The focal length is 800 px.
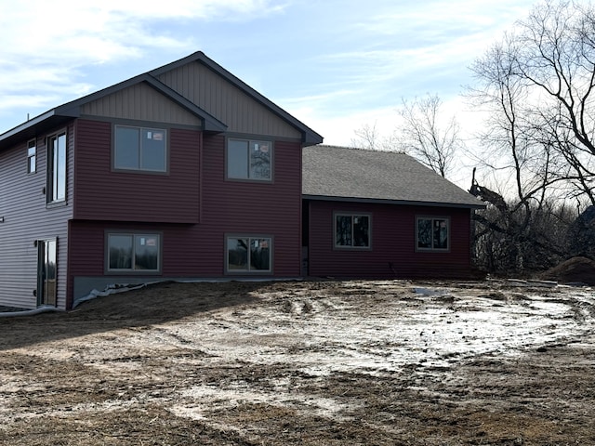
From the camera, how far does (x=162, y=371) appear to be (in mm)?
10164

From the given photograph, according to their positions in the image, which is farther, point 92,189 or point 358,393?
point 92,189

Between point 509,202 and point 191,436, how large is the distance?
156 feet

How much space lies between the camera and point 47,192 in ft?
76.4

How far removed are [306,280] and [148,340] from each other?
11594 millimetres

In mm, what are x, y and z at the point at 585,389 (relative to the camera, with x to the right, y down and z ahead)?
(2930, 1700, 8141)

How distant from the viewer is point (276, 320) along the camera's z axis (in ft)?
52.4

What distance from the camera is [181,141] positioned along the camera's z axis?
22.7 metres

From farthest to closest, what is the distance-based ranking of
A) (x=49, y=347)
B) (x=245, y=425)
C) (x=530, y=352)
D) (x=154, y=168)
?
(x=154, y=168), (x=49, y=347), (x=530, y=352), (x=245, y=425)

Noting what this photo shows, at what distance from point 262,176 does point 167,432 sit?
18382 mm

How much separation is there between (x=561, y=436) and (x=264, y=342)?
697 cm

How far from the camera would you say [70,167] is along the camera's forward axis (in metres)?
21.5

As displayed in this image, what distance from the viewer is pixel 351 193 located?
2770 cm

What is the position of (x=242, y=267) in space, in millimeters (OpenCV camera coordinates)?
(-1703, 1360, 24609)

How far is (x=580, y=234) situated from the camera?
3441cm

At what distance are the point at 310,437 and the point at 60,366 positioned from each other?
17.1 feet

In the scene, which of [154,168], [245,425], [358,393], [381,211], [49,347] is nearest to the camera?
[245,425]

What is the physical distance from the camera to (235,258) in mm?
24516

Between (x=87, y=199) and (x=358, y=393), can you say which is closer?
(x=358, y=393)

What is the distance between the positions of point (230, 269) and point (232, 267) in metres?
0.14

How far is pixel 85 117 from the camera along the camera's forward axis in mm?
21312

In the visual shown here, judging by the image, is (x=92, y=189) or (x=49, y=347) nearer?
(x=49, y=347)

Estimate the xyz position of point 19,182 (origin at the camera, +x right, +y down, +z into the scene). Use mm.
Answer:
(-8991, -1306, 25812)
